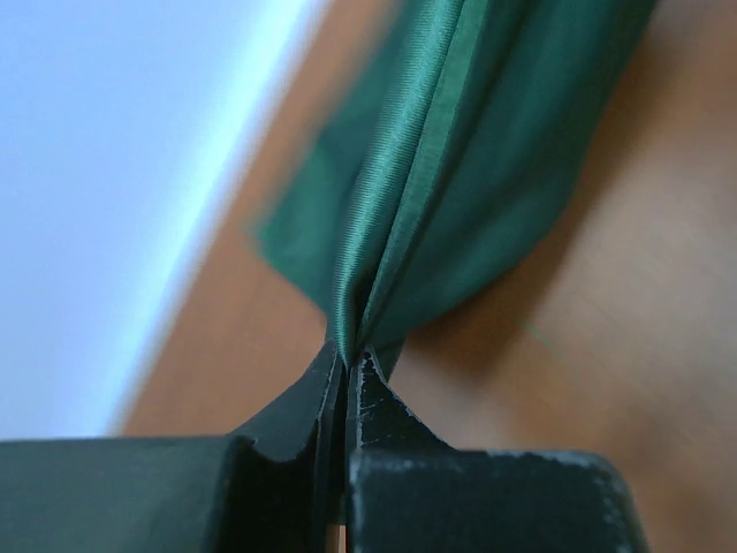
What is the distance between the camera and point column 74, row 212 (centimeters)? Roughly 31.7 cm.
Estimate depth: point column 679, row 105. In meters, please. The depth is 0.197 m.
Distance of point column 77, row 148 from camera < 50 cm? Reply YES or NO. YES.
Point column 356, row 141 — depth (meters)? 0.288 m, roughly.
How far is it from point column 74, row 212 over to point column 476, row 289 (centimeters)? The distance is about 28.9 cm.
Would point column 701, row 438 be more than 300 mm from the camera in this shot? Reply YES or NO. NO.
